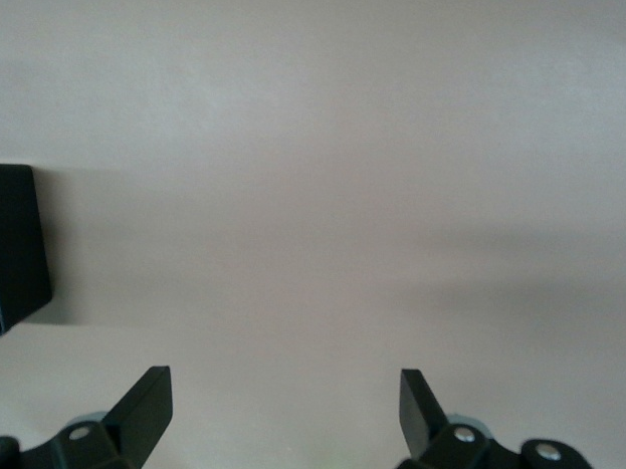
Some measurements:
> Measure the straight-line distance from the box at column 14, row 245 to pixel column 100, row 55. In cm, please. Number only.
29.2
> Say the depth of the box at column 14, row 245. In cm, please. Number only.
54.6
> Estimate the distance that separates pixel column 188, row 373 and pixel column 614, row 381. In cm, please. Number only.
64.8
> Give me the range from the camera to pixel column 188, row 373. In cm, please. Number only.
63.1
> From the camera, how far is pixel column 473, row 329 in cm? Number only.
56.5
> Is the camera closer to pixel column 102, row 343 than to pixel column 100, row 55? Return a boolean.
false
